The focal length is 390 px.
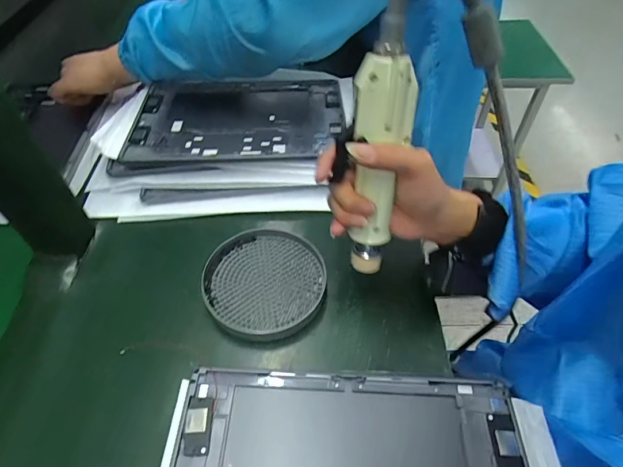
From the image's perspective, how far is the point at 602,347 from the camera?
12.63 inches

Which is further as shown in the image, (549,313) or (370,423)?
(549,313)

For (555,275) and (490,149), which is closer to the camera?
(555,275)

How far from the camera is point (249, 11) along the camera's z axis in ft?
1.397

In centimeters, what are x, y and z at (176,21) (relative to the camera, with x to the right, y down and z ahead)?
(-16.0, -25.1, 46.3)

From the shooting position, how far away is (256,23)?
435mm

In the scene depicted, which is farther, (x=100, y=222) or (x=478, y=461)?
(x=100, y=222)

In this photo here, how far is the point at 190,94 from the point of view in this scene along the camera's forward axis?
0.524 metres

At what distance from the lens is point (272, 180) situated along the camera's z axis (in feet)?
1.436

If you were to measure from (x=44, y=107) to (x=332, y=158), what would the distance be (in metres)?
0.534

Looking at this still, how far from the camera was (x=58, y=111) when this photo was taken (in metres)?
0.604

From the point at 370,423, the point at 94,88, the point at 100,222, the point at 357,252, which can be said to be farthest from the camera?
the point at 94,88

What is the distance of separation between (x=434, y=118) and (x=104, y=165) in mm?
539

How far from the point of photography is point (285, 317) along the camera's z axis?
35.2 cm

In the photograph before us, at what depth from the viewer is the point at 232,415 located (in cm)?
30.1

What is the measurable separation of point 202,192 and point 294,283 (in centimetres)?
15.5

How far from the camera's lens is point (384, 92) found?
266 mm

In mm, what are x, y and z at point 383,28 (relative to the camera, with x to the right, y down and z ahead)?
(48, -137, 261)

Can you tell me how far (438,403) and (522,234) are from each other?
15.5 centimetres

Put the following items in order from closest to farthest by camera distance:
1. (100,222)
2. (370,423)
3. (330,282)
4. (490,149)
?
(370,423) < (330,282) < (100,222) < (490,149)

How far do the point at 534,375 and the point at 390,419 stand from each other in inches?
6.06

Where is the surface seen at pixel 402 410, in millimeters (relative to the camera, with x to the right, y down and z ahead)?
(72, 140, 308)

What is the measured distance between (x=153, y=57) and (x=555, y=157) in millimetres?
1840
